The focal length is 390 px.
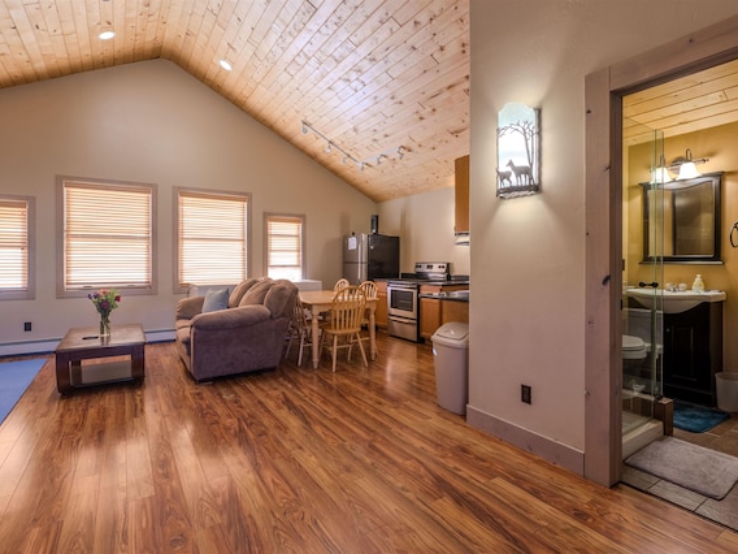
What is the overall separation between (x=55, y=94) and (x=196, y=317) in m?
3.82

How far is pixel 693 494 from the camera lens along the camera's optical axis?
191 centimetres

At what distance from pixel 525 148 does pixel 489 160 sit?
31 cm

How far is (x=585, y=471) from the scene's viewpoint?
2054mm

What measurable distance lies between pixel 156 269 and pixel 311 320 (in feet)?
8.56

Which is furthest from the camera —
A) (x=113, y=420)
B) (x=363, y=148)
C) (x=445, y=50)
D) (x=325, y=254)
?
(x=325, y=254)

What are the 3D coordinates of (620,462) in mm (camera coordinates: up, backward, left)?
(-977, -2045, -1327)

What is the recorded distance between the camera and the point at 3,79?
14.6ft

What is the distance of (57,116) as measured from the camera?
16.1ft

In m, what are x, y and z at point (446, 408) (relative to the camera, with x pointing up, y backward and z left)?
(-1.03, -3.02, -0.60)

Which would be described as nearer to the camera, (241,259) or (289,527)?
(289,527)

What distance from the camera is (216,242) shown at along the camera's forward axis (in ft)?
19.8

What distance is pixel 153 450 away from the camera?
7.82 feet

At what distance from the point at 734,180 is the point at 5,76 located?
7362 millimetres

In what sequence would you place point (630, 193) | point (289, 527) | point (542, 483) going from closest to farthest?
point (289, 527)
point (542, 483)
point (630, 193)

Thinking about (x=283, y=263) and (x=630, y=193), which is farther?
(x=283, y=263)

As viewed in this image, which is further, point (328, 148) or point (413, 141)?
point (328, 148)

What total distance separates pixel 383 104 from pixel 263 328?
2.94m

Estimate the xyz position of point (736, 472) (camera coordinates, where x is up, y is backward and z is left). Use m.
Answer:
(-1.06, -2.11, -2.00)

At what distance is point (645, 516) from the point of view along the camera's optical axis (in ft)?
5.73

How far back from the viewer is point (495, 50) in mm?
2473

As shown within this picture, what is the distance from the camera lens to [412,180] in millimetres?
6150

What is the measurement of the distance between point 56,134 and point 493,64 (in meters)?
5.39
